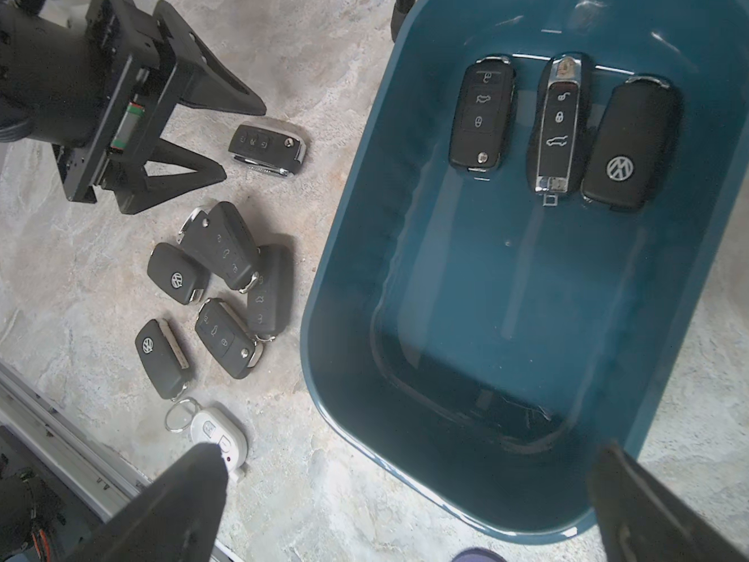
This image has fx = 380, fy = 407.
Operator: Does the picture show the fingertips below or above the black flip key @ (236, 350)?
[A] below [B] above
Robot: A
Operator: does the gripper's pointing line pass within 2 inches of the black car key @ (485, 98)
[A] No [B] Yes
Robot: A
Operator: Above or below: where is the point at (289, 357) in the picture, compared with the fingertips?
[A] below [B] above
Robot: B
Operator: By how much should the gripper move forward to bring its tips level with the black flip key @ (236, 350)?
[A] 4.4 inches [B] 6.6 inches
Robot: B
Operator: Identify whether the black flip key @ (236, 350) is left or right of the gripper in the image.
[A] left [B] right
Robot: A
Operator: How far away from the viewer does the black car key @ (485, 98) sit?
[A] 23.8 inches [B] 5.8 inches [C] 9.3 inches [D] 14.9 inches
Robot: C
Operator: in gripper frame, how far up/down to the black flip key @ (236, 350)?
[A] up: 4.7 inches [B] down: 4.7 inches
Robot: B
